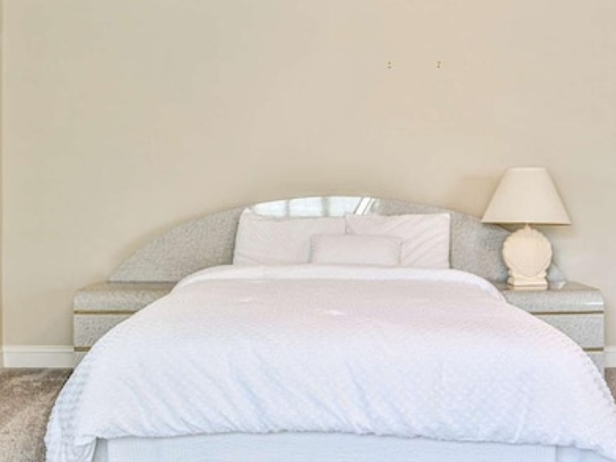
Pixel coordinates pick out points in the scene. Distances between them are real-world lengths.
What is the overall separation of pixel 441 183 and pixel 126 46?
2.09 metres

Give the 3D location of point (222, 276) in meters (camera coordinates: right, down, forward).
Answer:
(-0.41, 0.22, 3.78)

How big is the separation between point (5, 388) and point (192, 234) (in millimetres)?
1322

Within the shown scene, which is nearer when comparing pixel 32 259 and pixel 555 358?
pixel 555 358

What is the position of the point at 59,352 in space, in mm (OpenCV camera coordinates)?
(-1514, 737, 4790)

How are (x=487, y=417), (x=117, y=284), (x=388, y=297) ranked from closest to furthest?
1. (x=487, y=417)
2. (x=388, y=297)
3. (x=117, y=284)

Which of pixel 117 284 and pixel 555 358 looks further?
pixel 117 284

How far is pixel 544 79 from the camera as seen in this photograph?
4724 millimetres

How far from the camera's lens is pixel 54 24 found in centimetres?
477

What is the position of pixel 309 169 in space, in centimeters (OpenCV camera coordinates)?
(1, -37, 475)

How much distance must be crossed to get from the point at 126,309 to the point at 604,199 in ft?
9.39

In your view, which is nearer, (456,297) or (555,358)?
(555,358)

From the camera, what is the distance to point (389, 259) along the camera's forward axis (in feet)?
13.5

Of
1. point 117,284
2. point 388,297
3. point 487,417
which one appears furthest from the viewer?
point 117,284

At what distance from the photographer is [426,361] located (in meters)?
2.29

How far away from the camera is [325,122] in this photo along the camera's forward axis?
15.6 ft

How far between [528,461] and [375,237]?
202cm

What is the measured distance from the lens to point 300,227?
4.44 m

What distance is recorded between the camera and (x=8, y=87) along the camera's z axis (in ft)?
15.6

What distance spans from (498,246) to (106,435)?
2935mm

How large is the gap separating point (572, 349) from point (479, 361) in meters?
0.29

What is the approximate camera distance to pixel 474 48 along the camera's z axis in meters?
4.73

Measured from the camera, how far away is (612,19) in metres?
4.70
